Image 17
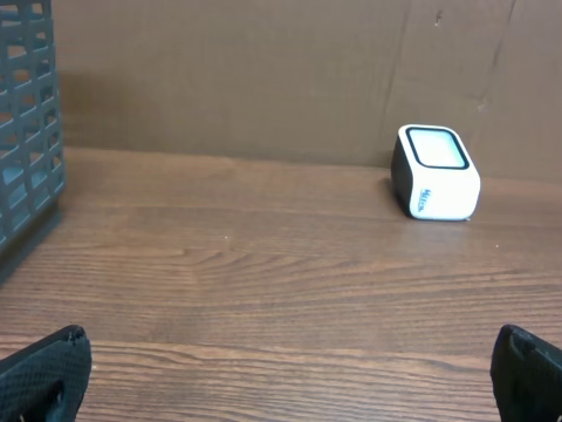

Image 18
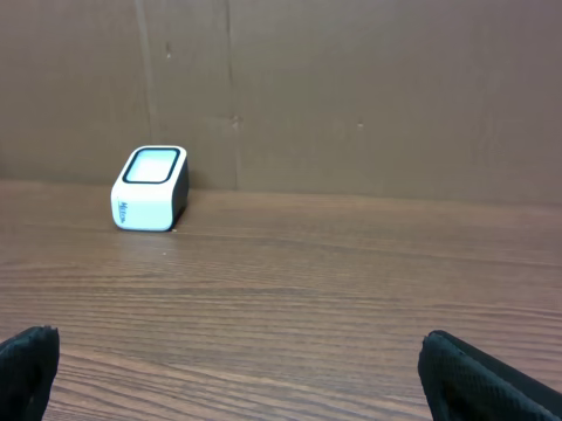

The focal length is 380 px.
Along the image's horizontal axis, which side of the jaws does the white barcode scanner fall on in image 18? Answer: left
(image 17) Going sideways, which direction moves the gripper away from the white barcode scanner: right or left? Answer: left
